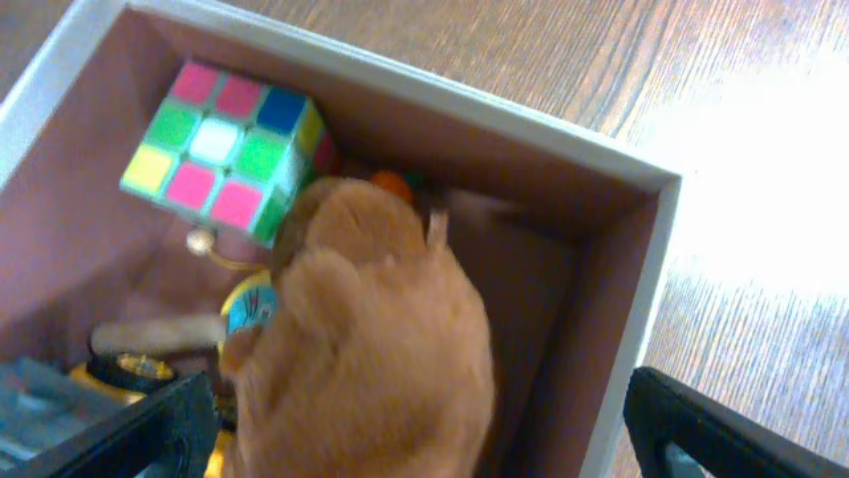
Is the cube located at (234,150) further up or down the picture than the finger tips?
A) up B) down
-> A
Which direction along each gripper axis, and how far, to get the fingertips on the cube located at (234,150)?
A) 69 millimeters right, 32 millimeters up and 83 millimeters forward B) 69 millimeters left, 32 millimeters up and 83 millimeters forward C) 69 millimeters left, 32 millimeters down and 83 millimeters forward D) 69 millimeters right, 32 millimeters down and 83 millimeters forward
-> B
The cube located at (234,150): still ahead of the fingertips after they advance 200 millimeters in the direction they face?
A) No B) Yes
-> A
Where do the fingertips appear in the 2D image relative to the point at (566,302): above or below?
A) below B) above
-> A
